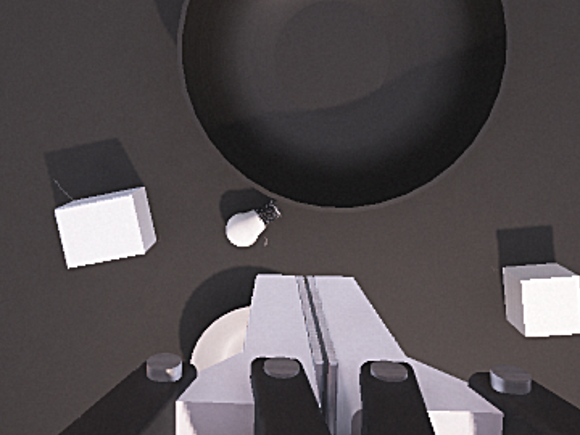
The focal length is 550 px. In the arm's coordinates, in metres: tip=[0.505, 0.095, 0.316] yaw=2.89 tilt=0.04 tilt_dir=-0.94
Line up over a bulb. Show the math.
Bulb: at (250, 224)
Where the gripper would land: (286, 182)
Offset right in the image ≈ -0.024 m
Offset up in the image ≈ -0.033 m
Image right, in the arm's axes = (cos(yaw), sin(yaw)) = (cos(2.89), sin(2.89)) = (-0.969, 0.249)
Image up, in the arm's axes = (-sin(yaw), cos(yaw)) = (-0.249, -0.969)
Move = offset right × image right + offset up × image up = -0.024 × (-0.969, 0.249) + (-0.033) × (-0.249, -0.969) = (0.031, 0.026) m
Goal = tip + move = (0.505, 0.095) + (0.031, 0.026) = (0.536, 0.121) m
Length of the move = √(0.031² + 0.026²) = 0.040 m
Lined up before moving (within 0.02 m)? 0.040 ≥ 0.02, so no
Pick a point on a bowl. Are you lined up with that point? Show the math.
Bowl: at (343, 45)
Where the gripper would land: (286, 182)
Offset right in the image ≈ 0.039 m
Offset up in the image ≈ 0.090 m
Image right, in the arm's axes = (cos(yaw), sin(yaw)) = (cos(2.89), sin(2.89)) = (-0.969, 0.249)
Image up, in the arm's axes = (-sin(yaw), cos(yaw)) = (-0.249, -0.969)
Move = offset right × image right + offset up × image up = 0.039 × (-0.969, 0.249) + 0.090 × (-0.249, -0.969) = (-0.060, -0.077) m
Goal = tip + move = (0.505, 0.095) + (-0.060, -0.077) = (0.445, 0.018) m
Length of the move = √((-0.060)² + (-0.077)²) = 0.098 m
Lined up (within 0.02 m)? 0.098 ≥ 0.02, so no
